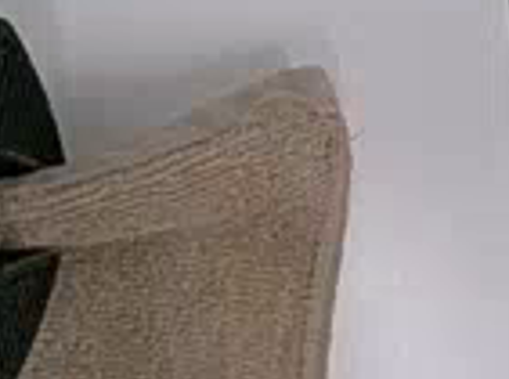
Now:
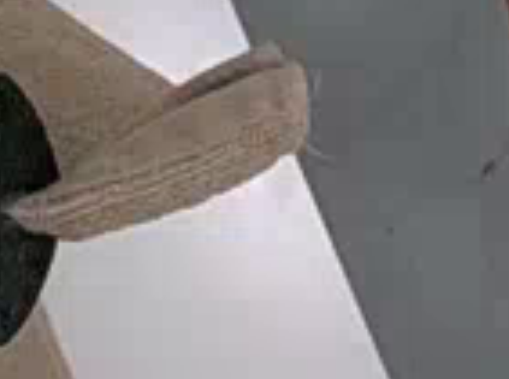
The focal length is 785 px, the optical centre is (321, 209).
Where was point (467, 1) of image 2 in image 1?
out of view
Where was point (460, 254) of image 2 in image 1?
out of view
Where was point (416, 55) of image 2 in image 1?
out of view
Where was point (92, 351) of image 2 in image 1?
out of view
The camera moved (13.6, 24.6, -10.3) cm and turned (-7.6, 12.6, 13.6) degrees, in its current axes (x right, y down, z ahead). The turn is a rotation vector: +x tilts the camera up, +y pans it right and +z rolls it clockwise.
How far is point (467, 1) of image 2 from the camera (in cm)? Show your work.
Same point in image 1: out of view, so can't triangulate
Estimated depth: about 207.3 cm
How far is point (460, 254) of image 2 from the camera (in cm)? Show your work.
Same point in image 1: out of view, so can't triangulate
Estimated depth: about 217.0 cm
